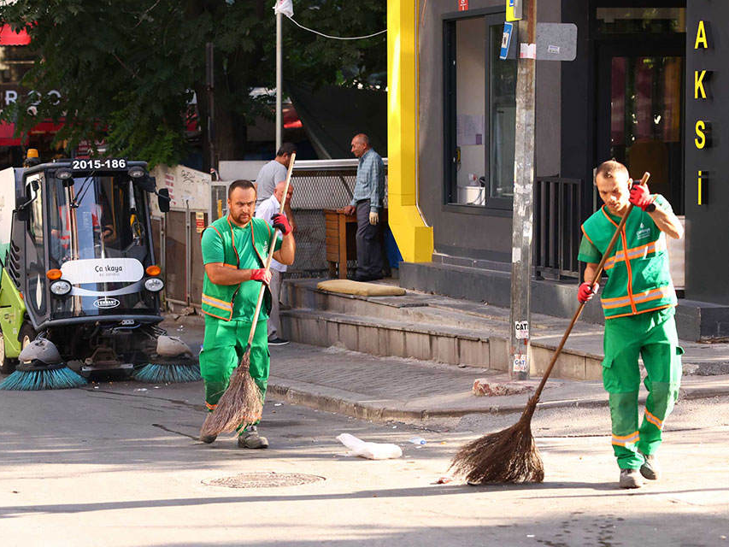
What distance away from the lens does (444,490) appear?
7.72 metres

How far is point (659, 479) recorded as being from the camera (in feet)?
25.2

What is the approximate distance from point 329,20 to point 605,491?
1434 cm

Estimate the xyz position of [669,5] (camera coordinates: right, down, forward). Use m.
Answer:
(2.99, -2.62, 13.75)

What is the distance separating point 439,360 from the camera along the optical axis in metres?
13.0

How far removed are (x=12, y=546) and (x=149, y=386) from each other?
653 centimetres

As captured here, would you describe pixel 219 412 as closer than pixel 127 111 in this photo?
Yes

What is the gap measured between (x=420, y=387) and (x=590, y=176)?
3093mm

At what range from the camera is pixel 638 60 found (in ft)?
45.6

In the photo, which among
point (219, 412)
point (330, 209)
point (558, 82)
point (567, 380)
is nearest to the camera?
point (219, 412)

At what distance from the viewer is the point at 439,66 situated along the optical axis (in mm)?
15761

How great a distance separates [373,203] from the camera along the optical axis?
1593 centimetres

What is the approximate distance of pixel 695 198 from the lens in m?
11.7

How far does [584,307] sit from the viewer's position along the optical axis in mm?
12781

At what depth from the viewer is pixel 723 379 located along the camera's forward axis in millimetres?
10081

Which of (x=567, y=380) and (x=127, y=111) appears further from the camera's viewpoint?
(x=127, y=111)

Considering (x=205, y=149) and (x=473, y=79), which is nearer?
(x=473, y=79)

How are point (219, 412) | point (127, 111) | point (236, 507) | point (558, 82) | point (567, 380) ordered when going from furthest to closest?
point (127, 111)
point (558, 82)
point (567, 380)
point (219, 412)
point (236, 507)

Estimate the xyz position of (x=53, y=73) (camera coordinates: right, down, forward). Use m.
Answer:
(-4.55, -2.93, 20.50)

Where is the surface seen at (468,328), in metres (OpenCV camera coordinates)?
(0.99, 0.52, 13.32)

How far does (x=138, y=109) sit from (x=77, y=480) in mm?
12516

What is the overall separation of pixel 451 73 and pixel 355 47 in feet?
17.0

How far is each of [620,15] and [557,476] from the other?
7.04 meters
